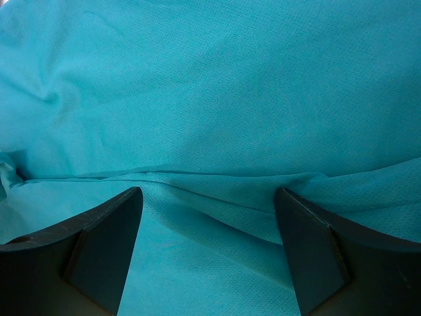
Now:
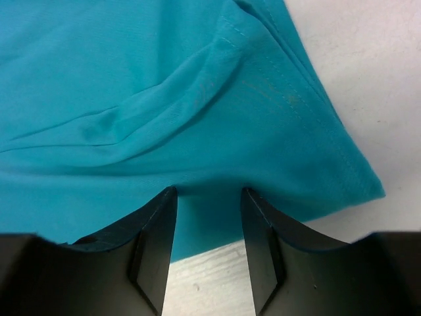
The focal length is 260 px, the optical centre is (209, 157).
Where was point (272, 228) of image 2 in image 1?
on the gripper
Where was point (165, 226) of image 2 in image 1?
on the gripper
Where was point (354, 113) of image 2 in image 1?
out of view
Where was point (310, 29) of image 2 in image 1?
out of view
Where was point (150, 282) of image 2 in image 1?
on the gripper
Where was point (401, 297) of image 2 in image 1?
on the gripper
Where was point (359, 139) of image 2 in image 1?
out of view
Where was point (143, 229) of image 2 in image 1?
on the gripper
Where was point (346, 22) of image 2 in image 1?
out of view
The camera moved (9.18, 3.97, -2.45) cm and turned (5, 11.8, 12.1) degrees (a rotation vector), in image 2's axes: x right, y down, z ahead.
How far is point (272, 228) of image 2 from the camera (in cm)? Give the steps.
Match in image 1: it moves with the camera, so can't triangulate
Estimated depth ≈ 8.5 cm
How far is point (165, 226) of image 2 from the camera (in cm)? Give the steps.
Match in image 1: it moves with the camera, so can't triangulate
Estimated depth ≈ 11.4 cm
